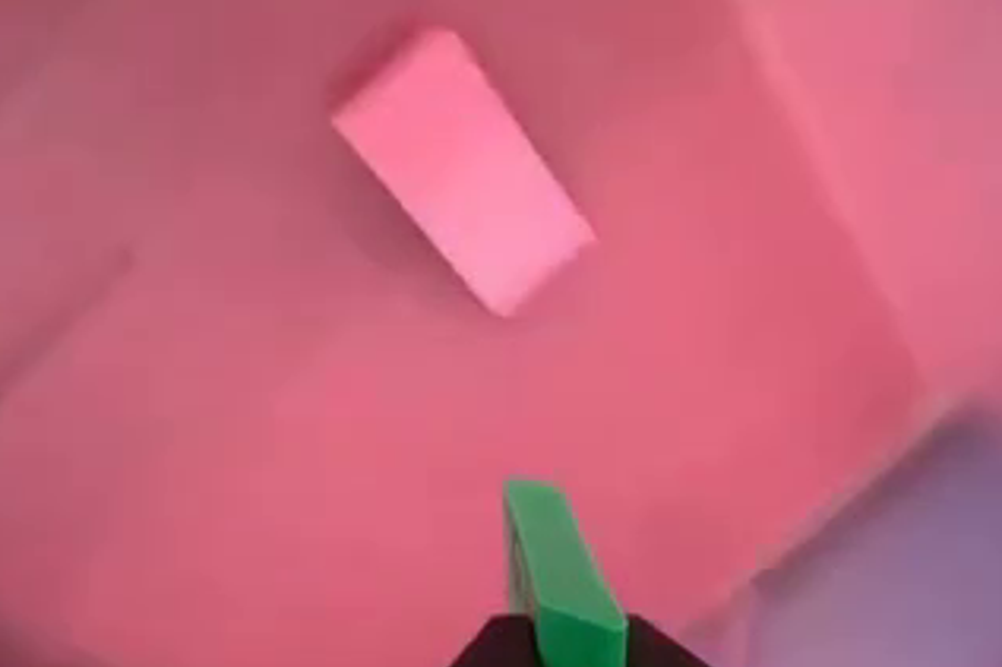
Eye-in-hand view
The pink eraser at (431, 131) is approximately 0.8 in in width.
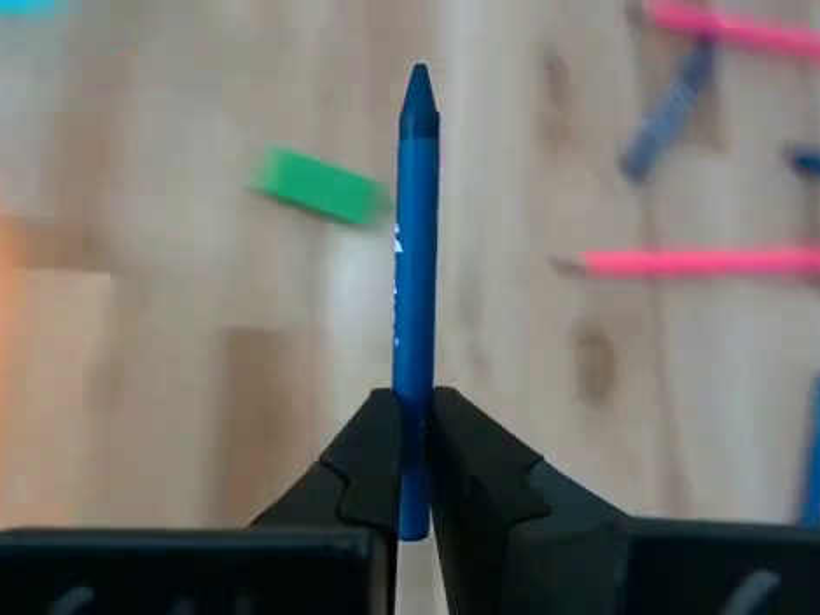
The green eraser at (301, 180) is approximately 0.8 in in width.
